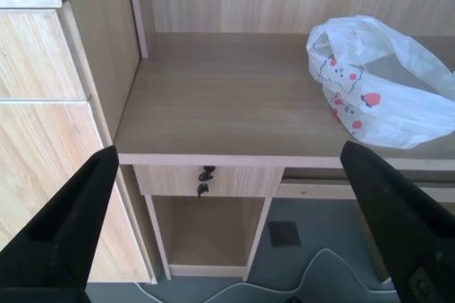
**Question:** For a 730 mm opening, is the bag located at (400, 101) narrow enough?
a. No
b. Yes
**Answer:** b

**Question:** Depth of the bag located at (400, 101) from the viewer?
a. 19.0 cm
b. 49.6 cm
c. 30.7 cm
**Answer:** b

